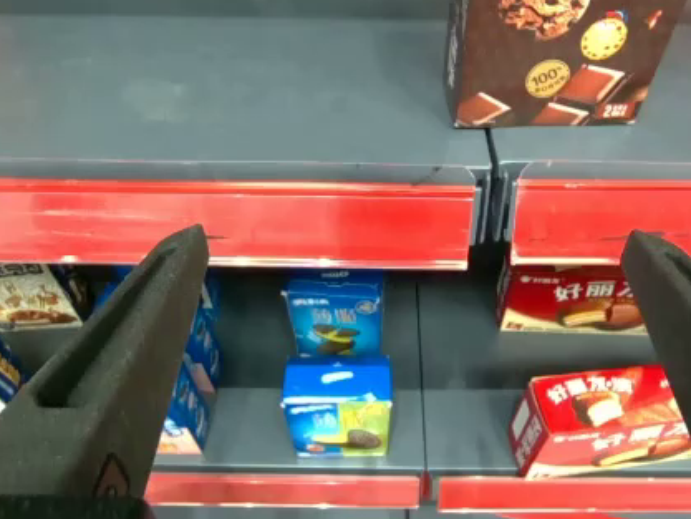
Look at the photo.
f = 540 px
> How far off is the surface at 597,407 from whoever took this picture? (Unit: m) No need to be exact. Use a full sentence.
The camera sees the surface at 597,407 at a depth of 0.46 metres.
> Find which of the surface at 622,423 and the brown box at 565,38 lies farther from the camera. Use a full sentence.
Between the surface at 622,423 and the brown box at 565,38, the object deeper in the scene is the surface at 622,423.
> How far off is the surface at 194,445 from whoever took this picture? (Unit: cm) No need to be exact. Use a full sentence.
From the viewpoint of this photo, the surface at 194,445 is 55 centimetres away.
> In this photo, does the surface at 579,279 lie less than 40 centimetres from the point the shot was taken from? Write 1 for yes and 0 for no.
0
